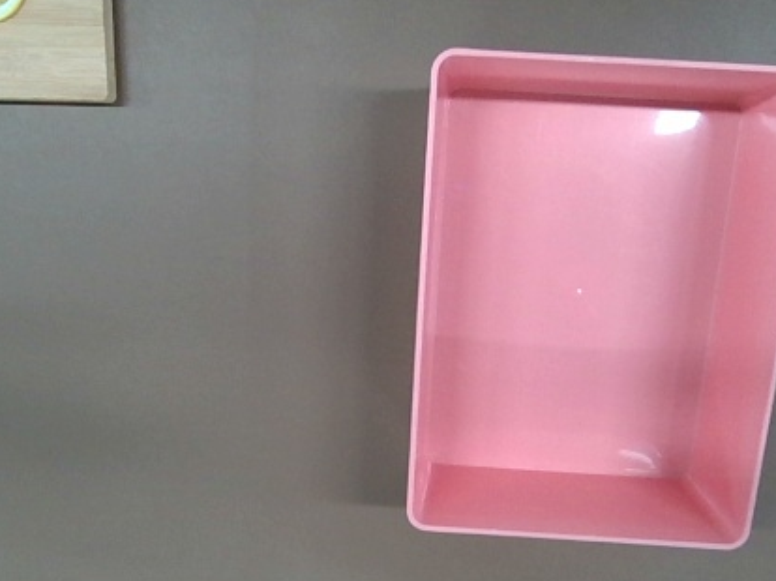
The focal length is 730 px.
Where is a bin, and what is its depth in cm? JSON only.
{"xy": [615, 319], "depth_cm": 57.3}
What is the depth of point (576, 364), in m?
0.58
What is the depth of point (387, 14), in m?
0.53
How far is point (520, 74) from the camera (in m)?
0.48
